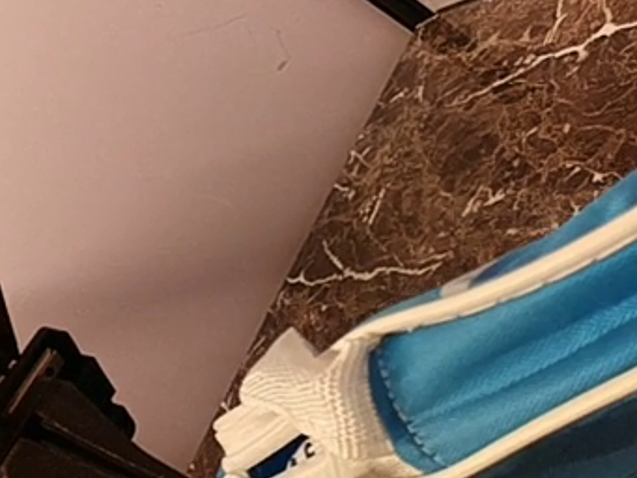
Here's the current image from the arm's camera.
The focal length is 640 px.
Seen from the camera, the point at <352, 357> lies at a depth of 95 mm.
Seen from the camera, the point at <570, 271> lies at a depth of 75 mm.
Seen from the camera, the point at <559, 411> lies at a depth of 81 mm.
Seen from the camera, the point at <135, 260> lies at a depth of 709 mm.
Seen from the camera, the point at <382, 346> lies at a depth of 96 mm.
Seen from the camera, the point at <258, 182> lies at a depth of 751 mm.
